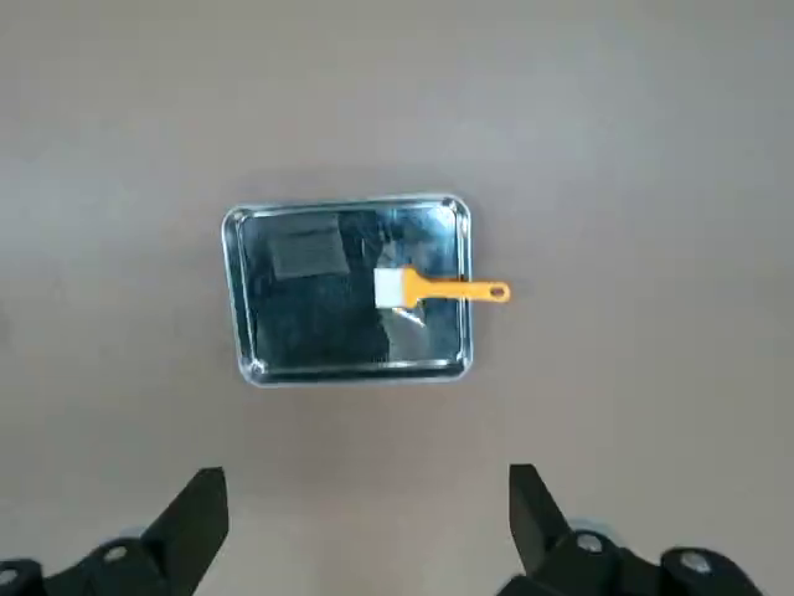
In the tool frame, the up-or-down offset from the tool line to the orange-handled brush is 0.024 m up.
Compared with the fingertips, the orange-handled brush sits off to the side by 0.053 m right.
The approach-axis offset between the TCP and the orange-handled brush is 0.372 m.
